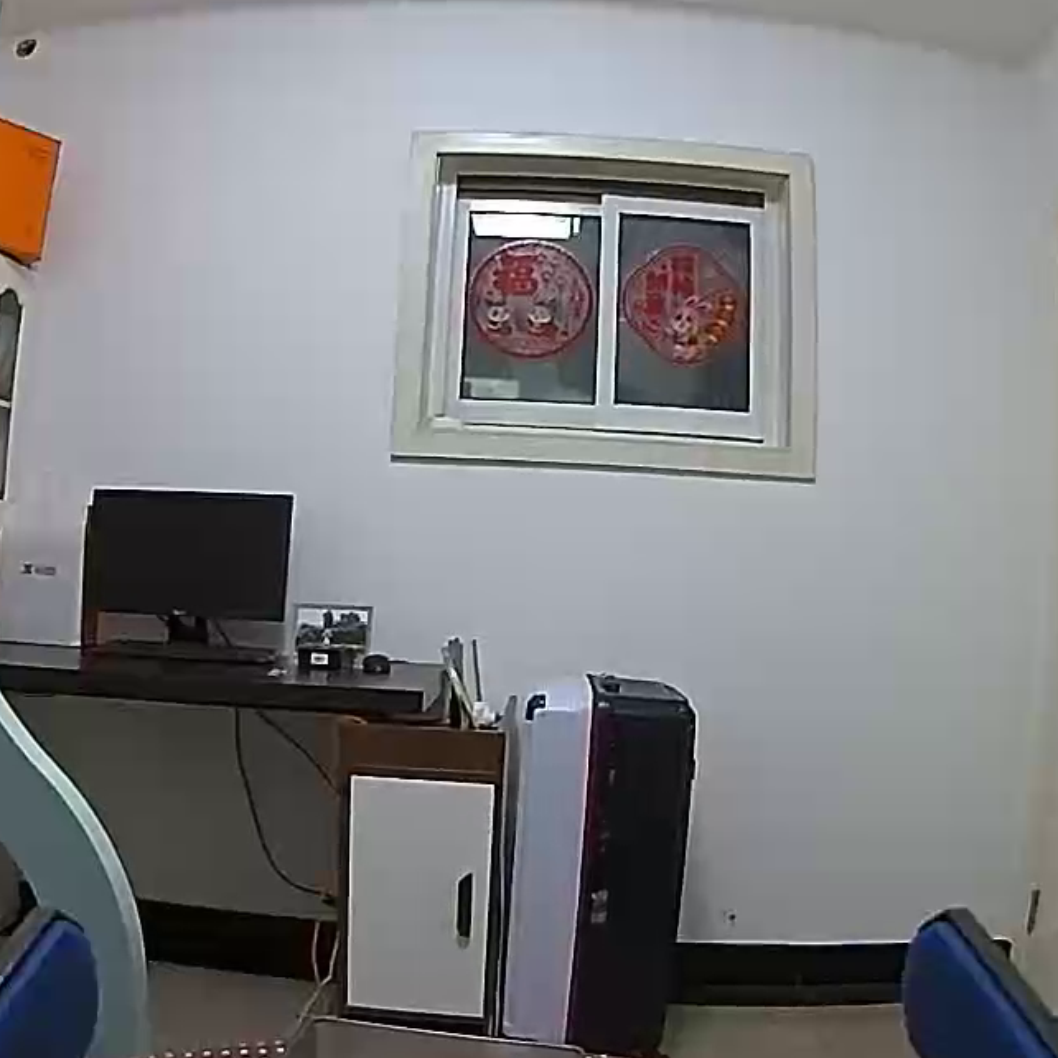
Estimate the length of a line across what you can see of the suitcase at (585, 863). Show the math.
True span ≈ 33.7 cm
Endpoints: (504, 860), (682, 867)
Apparent span = sqrt((682 - 504)^2 + (867 - 860)^2) = 178 px
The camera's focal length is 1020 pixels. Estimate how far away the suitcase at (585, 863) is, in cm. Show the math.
Distance from the camera = focal length * true span / apparent span = 1020 * 33.7 / 178 = 193.1 cm
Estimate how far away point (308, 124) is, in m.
2.37
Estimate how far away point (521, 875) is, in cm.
188.0
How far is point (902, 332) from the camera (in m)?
2.34
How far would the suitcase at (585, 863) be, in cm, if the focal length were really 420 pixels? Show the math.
Distance from the camera = focal length * true span / apparent span = 420 * 33.7 / 178 = 79.5 cm
